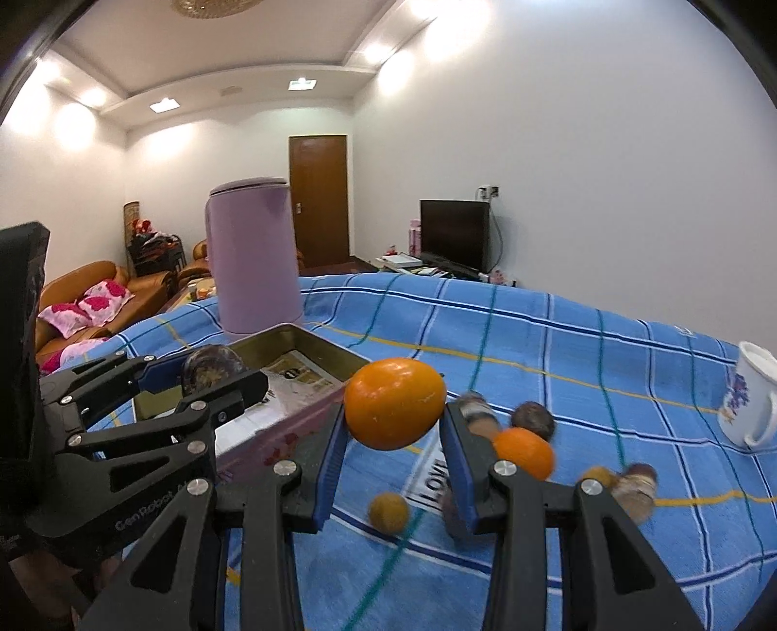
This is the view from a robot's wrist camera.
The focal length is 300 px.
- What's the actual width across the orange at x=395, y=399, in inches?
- Something like 1.5in.
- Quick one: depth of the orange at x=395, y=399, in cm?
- Roughly 10.1cm from the viewpoint.
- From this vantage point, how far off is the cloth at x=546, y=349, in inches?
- It's roughly 13.1in from the lens.
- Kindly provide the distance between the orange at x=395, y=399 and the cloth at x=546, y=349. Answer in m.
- Around 0.299m, point to point.
